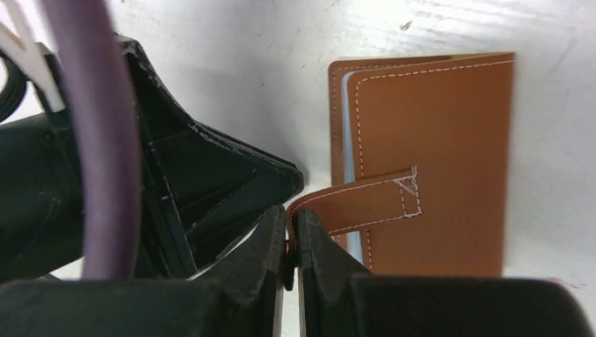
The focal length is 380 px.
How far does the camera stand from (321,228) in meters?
0.116

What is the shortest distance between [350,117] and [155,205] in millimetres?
82

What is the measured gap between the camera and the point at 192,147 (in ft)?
0.515

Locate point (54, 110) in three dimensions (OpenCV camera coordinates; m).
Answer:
(-0.071, -0.017, 0.109)

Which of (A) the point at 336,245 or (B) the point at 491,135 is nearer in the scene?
(A) the point at 336,245

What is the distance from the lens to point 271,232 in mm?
112

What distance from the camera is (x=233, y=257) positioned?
0.302ft

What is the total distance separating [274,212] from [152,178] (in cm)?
4.7

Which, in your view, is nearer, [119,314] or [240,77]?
[119,314]

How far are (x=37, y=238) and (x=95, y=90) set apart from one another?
0.089 meters

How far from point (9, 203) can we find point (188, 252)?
6.5 centimetres

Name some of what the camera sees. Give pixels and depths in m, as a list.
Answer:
- closed cover (447,134): 0.155 m

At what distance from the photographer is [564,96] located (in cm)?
15.6

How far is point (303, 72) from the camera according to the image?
0.665ft

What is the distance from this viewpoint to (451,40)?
0.168 metres

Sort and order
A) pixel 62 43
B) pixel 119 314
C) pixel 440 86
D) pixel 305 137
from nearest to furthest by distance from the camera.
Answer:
pixel 119 314 → pixel 62 43 → pixel 440 86 → pixel 305 137

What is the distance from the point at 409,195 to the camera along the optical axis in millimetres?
159

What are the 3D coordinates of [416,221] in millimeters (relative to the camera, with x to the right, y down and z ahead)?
(51, 23, 163)
